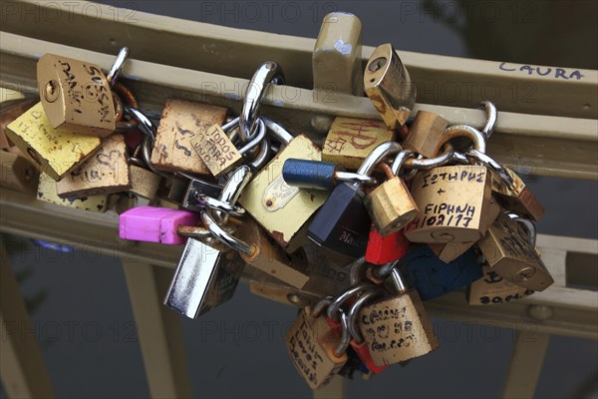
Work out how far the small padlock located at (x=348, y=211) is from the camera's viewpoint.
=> 62.7 cm.
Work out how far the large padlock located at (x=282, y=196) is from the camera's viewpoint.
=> 65.0 cm.
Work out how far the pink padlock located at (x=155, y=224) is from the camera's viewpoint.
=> 66.6 cm.
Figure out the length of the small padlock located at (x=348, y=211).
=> 6.7 cm.
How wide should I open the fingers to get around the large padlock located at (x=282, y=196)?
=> 4.7 cm.
